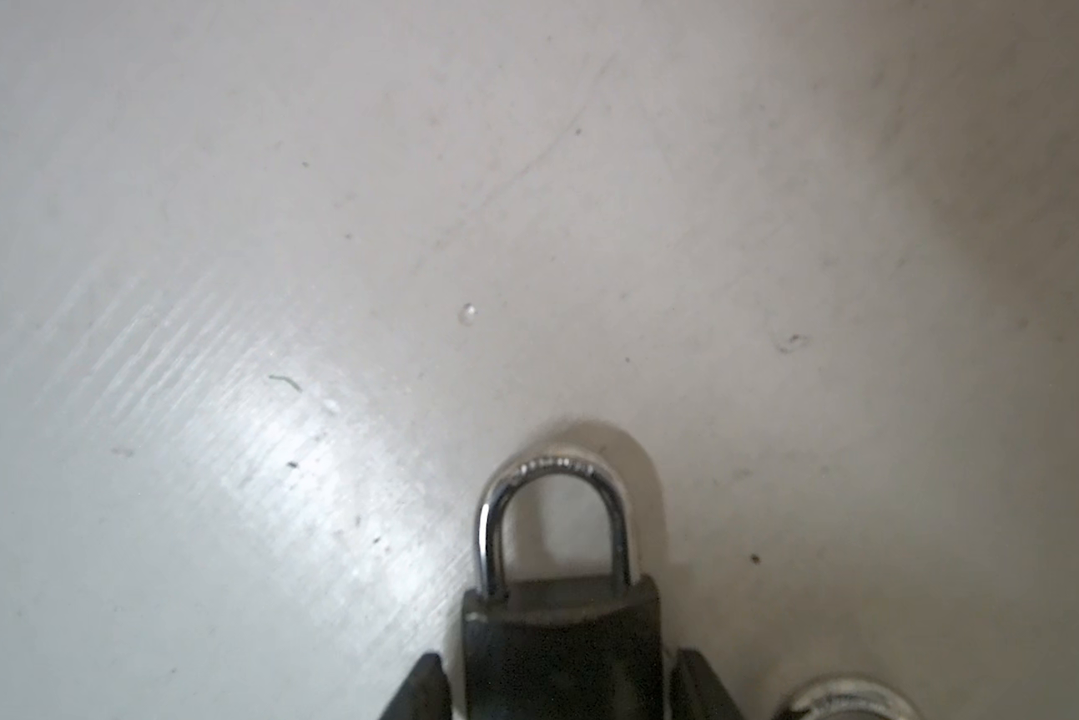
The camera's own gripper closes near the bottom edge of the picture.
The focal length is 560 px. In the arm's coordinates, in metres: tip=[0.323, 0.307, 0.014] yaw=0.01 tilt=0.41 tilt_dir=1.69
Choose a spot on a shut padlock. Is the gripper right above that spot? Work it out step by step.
Shut padlock: pixel (565, 710)
Spot straight below the gripper: (555, 684)
Error right in the image: about 0.002 m
Error up in the image: about 0.000 m
Image right, in the arm's axes = (cos(yaw), sin(yaw)) = (cos(0.01), sin(0.01)) = (1.000, 0.010)
Image up, in the arm's axes = (-sin(yaw), cos(yaw)) = (-0.010, 1.000)
Move = error right * image right + error up * image up = 0.002 * (1.000, 0.010) + 0.000 * (-0.010, 1.000) = (0.002, 0.000) m
New position = tip + move = (0.323, 0.307) + (0.002, 0.000) = (0.325, 0.307) m
Length of the move = sqrt(0.002^2 + 0.000^2) = 0.002 m
Lined up (within 0.02 m)? 0.002 < 0.02, so yes
